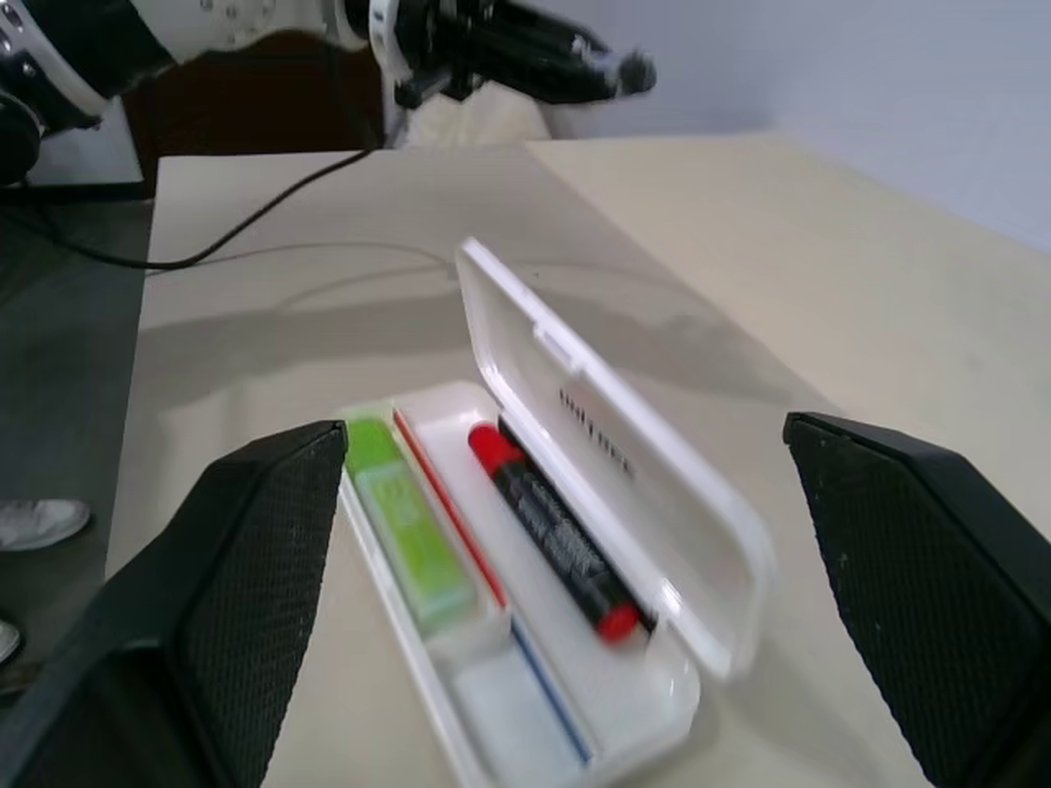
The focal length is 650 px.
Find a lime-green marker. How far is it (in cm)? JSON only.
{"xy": [436, 583], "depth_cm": 25.6}
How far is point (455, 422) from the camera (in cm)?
34.5
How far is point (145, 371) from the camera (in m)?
0.374
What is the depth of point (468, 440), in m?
0.324
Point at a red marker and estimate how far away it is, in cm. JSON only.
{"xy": [596, 590], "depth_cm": 24.6}
